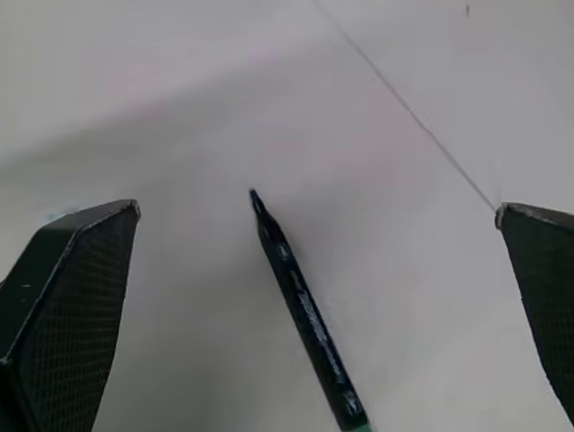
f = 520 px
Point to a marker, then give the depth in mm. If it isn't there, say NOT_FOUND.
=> (304, 324), 221mm
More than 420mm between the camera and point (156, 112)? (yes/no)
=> No
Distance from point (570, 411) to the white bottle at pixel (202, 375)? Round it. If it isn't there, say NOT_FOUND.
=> NOT_FOUND
